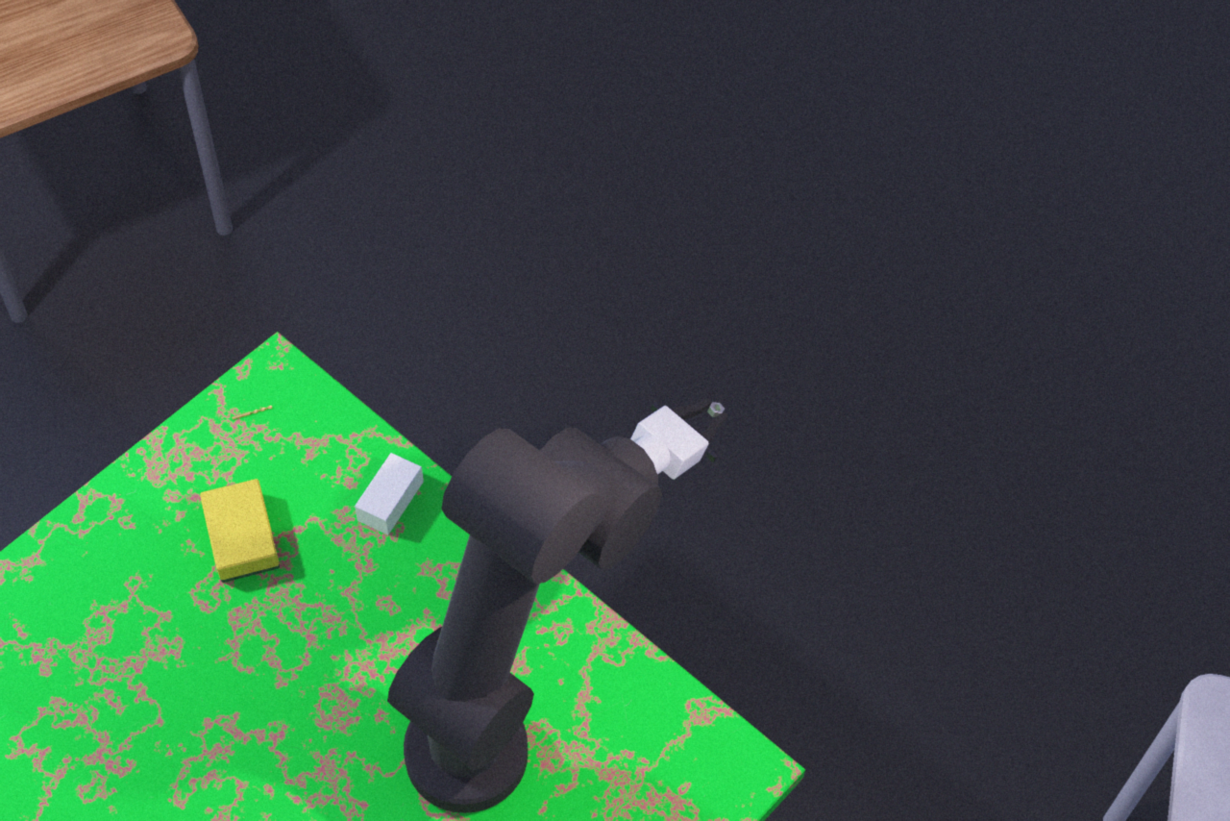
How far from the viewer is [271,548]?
227.6 cm

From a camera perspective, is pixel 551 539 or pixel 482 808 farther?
pixel 482 808

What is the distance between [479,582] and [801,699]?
112.8cm

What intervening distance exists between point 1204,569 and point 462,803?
1.46 m

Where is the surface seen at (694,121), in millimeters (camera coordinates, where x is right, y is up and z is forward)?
(146, 533, 3525)

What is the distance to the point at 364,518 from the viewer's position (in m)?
2.33

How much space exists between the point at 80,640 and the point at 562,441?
2.165ft

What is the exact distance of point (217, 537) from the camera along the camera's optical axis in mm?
2282

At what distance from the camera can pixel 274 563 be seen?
7.507ft

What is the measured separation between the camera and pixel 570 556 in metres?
1.88

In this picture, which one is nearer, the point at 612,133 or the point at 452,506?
the point at 452,506

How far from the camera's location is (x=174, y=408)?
3.15 meters

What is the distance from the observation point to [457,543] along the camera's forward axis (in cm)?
232.7

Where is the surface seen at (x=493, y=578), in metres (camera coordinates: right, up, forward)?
(-0.119, -0.165, 1.875)

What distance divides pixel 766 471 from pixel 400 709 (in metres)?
1.21

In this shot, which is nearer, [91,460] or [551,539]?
[551,539]

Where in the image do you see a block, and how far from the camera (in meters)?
(389, 493), 2.320 meters

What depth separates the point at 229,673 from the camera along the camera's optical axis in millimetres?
2225
